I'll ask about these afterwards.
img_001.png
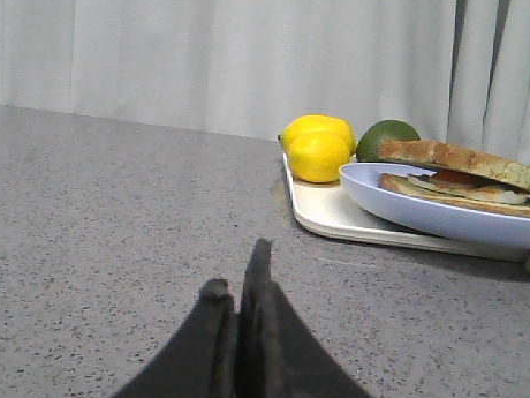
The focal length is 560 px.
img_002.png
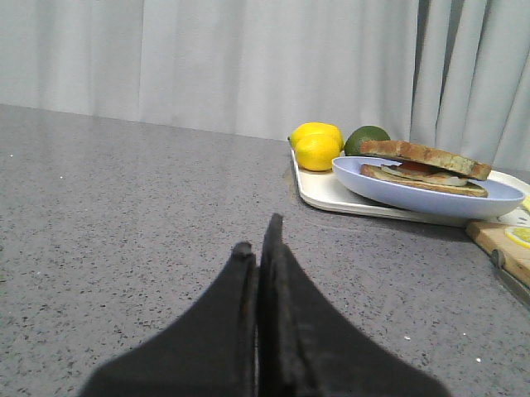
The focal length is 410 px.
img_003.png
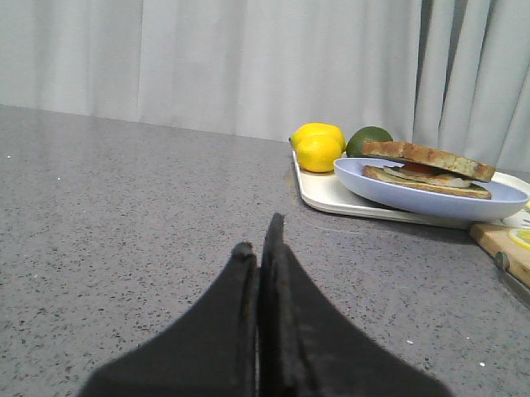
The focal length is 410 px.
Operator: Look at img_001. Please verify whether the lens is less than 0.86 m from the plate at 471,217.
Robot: Yes
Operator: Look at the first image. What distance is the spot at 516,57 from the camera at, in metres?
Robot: About 0.776 m
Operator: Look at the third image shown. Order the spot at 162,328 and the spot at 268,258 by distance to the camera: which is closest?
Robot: The spot at 268,258
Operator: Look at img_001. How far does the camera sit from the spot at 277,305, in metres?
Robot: About 0.106 m
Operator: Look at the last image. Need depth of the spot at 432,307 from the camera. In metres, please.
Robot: About 0.316 m
